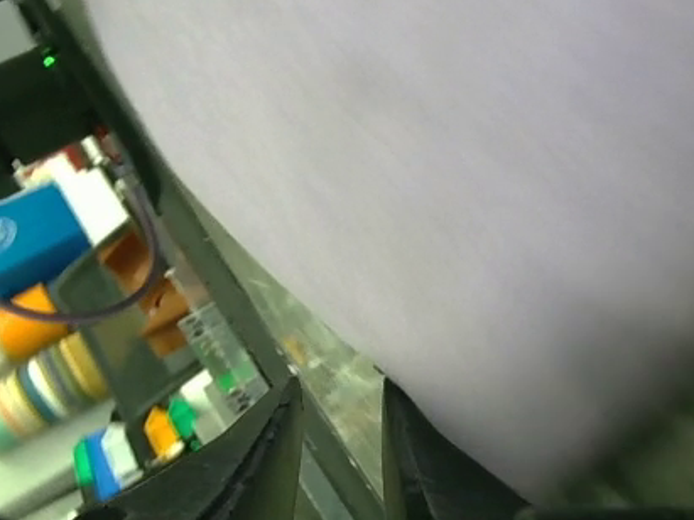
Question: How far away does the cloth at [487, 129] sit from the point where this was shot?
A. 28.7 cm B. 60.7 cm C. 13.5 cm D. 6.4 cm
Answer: D.

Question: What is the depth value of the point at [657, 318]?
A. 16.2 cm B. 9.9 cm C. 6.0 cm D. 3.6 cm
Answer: C.

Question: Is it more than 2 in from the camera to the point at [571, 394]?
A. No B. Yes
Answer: B.

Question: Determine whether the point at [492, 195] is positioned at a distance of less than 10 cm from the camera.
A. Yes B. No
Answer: A.

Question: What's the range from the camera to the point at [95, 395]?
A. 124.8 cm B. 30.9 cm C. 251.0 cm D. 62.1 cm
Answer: C.

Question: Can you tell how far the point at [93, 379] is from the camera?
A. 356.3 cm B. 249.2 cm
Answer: B.

